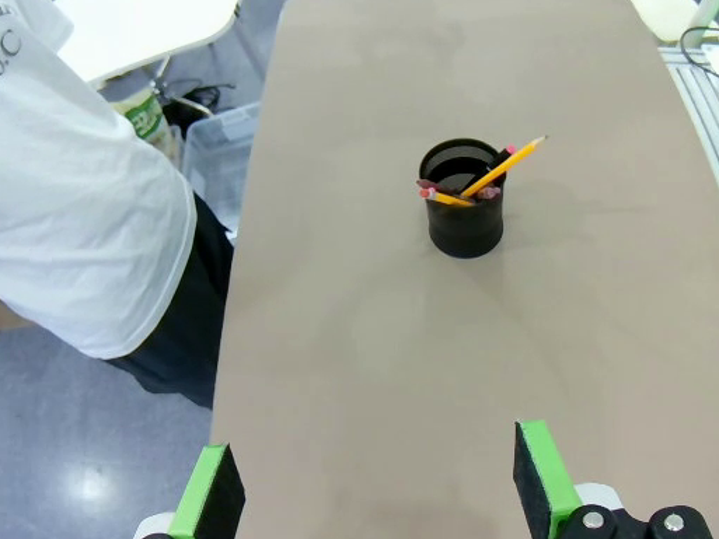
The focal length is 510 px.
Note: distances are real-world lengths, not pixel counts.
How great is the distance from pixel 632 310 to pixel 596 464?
16.2cm

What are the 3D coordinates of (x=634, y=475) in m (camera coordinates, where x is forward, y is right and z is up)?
(0.397, 0.256, -0.188)

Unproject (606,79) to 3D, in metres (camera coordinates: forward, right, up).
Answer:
(0.610, 0.336, 0.267)

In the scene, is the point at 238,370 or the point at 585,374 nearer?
the point at 585,374

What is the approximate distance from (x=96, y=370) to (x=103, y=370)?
3.8 centimetres

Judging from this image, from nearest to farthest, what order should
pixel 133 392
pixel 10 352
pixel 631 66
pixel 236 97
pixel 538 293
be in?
pixel 538 293 < pixel 631 66 < pixel 133 392 < pixel 10 352 < pixel 236 97

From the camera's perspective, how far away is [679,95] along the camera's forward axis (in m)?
0.573

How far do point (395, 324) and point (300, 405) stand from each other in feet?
0.422

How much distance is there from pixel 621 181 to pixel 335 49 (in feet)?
1.523

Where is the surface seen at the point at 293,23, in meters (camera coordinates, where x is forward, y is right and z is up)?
(0.802, -0.113, 0.426)

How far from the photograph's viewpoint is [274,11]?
2421mm

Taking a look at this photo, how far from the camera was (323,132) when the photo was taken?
66.4cm

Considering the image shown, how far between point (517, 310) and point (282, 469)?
28.7cm

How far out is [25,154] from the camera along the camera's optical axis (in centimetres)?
47.1

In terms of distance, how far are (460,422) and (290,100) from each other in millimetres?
503

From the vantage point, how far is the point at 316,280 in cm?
56.4

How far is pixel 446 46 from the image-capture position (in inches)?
27.39

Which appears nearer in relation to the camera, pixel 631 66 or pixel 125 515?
pixel 631 66

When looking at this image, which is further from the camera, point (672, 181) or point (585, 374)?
point (672, 181)

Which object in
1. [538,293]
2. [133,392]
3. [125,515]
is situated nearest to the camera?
[538,293]

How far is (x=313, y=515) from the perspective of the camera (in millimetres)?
448

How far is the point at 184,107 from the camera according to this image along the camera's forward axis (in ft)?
6.673

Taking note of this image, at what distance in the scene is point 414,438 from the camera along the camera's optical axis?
46.3cm
